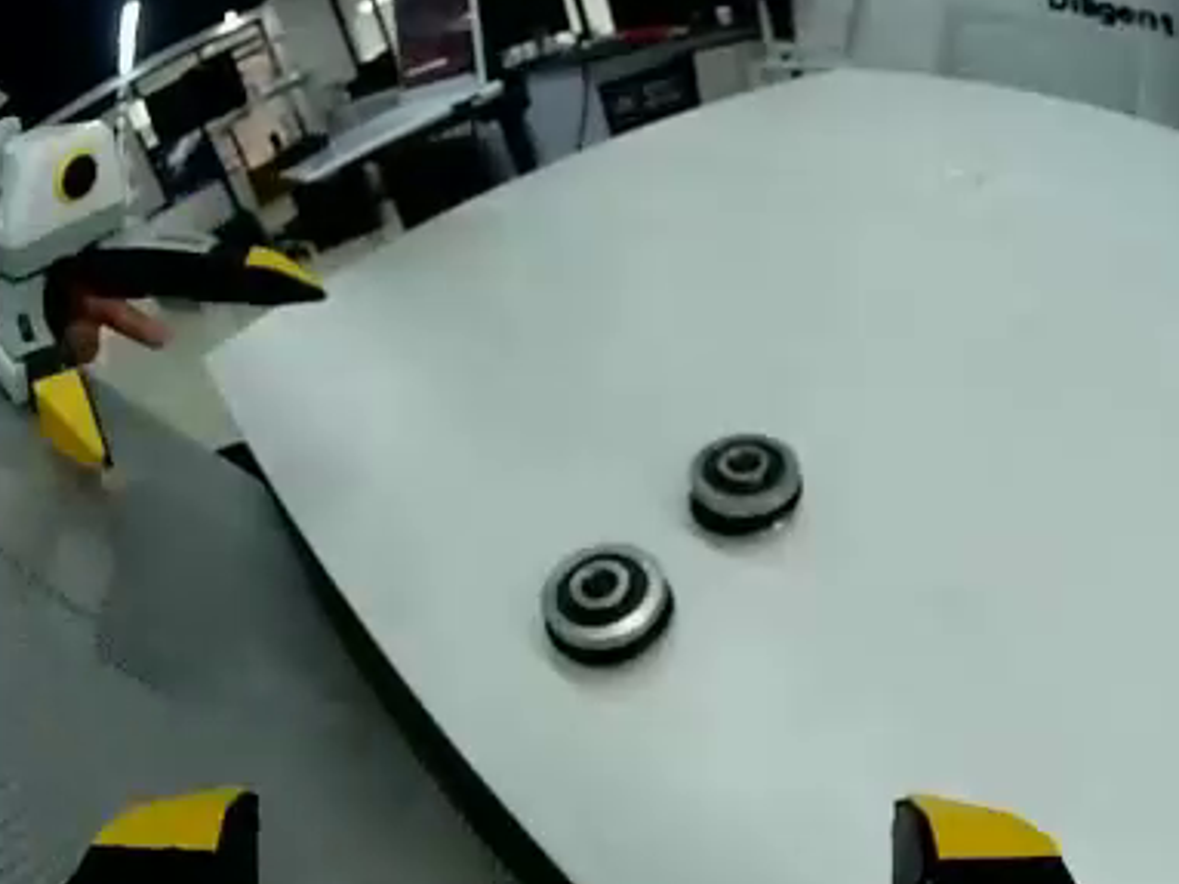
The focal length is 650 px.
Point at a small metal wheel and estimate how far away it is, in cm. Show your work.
Position in the image: (607, 599)
Edge pixels: (543, 605), (672, 605)
Span in the image = 672 − 543 = 129 px
Physical span ≈ 4.4 cm
Depth = focal length × physical span / span in the image = 650 × 4.4 / 129 = 22.2 cm
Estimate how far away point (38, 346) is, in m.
0.204
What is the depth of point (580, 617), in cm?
21.2
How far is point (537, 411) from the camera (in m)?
0.338
